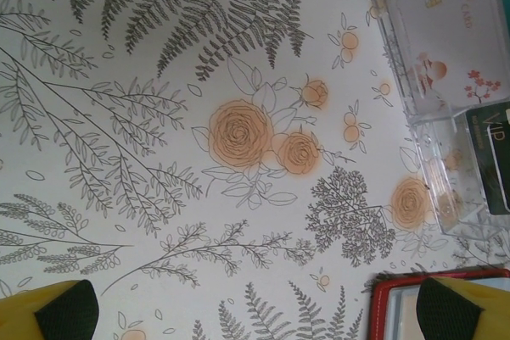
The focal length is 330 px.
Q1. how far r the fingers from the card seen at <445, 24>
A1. I'd put it at 0.204m.

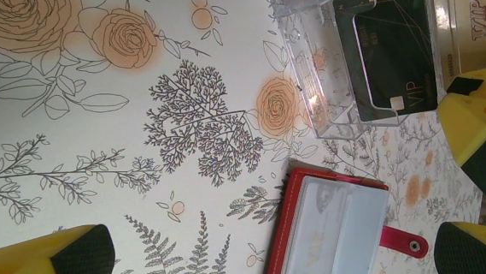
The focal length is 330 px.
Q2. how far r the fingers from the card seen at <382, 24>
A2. I'd put it at 0.166m.

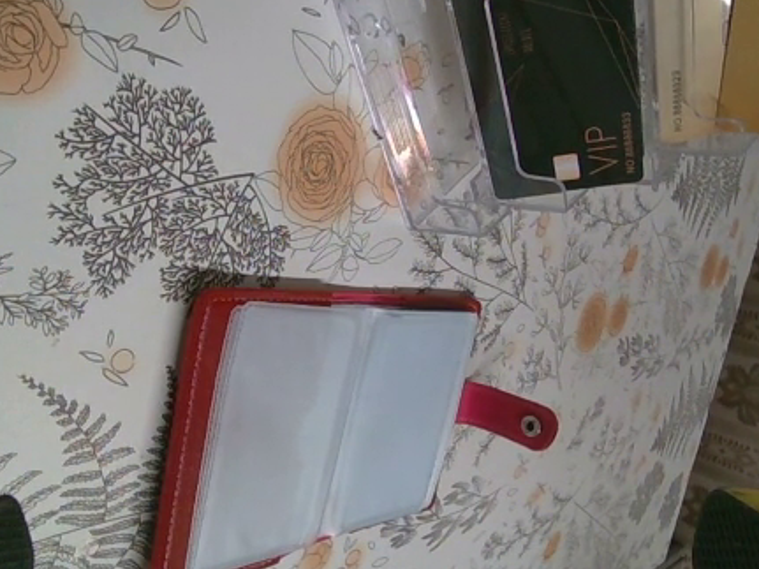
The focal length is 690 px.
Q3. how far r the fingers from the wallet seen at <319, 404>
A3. I'd put it at 0.155m.

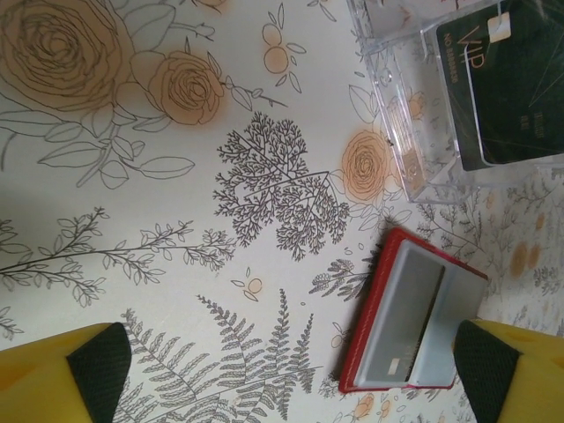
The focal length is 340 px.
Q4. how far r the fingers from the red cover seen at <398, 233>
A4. I'd put it at 0.134m.

